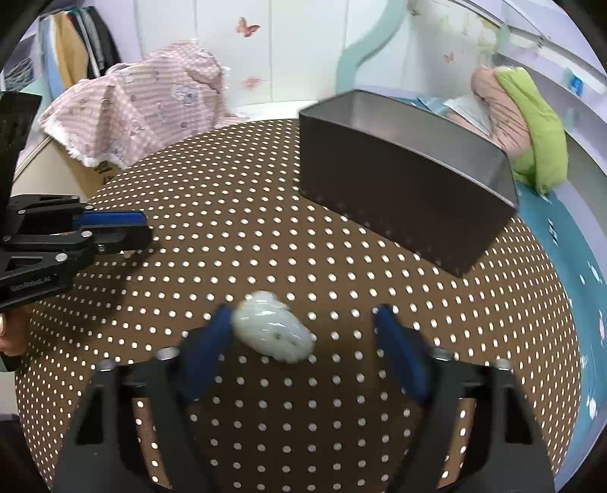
Which one is closer to the lens, the point at 369,258 or the dark tin box seen at 410,182, in this image?
A: the dark tin box seen at 410,182 B: the point at 369,258
A
From the camera's point of view, is the pale jade pendant seen at 273,330 or the point at 407,248 farther away?
A: the point at 407,248 B: the pale jade pendant seen at 273,330
A
Which is at a greater distance from the camera, the point at 455,100 or the point at 250,197?
A: the point at 250,197 B: the point at 455,100
B
Guess how far the point at 428,258 is from the lens.
A: 21 inches B: 6 inches C: 9 inches D: 14 inches
B
